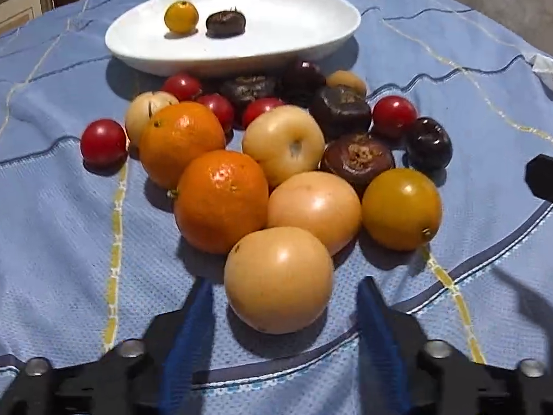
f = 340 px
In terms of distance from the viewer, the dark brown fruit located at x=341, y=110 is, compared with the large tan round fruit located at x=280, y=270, farther.
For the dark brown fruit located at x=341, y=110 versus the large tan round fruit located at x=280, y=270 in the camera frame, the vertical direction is up.
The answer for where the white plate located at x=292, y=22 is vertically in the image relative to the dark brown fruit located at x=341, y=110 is up.
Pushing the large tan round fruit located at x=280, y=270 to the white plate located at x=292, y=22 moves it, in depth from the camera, farther
